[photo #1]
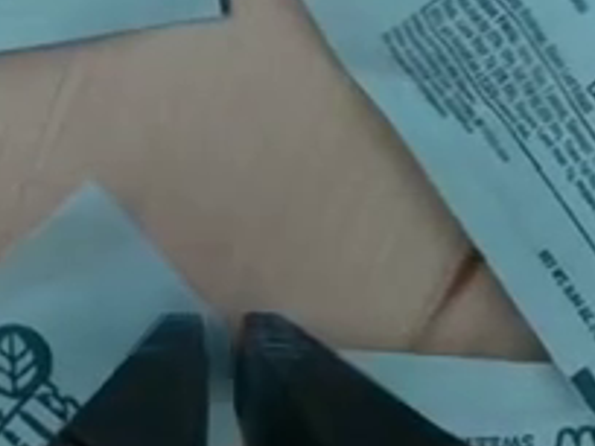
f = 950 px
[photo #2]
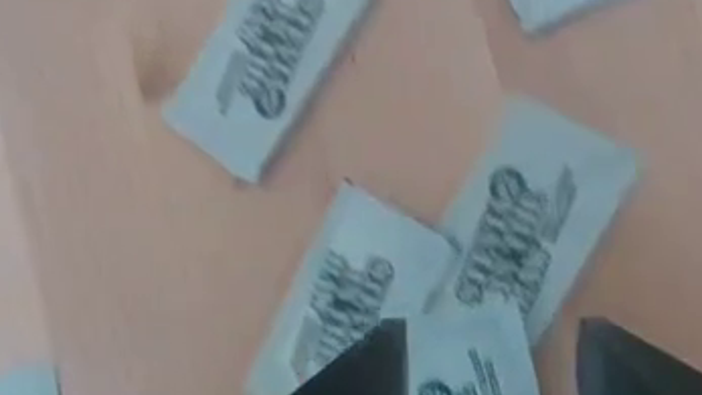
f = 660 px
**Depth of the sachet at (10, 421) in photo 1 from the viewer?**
Its depth is about 4 in.

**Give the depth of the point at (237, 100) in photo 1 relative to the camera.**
Around 4 in.

